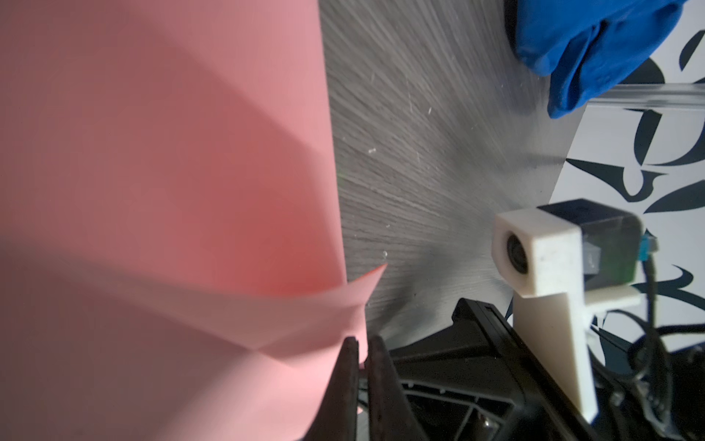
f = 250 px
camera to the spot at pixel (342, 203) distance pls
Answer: 9.7 centimeters
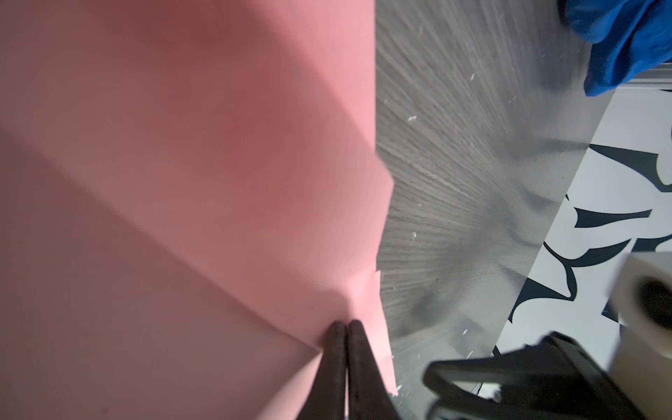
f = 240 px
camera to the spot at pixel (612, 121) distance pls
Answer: 52.1 centimeters
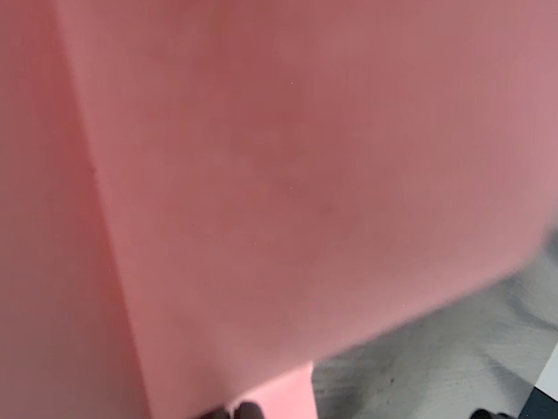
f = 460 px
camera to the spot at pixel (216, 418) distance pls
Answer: 8.9 centimeters
